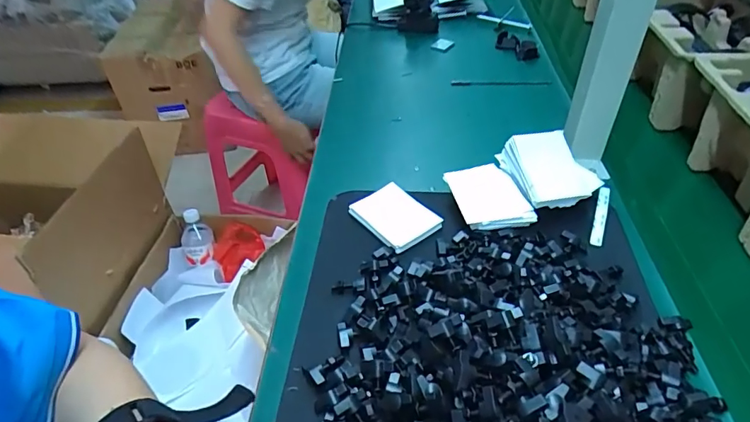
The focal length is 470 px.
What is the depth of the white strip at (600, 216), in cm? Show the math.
Edges: (605, 186), (595, 246)
Physical span ≈ 6.3 cm
Span in the image = √((605 - 595)² + (246 - 186)²) = 61 px
Depth = focal length · physical span / span in the image = 470 · 6.3 / 61 = 48.5 cm
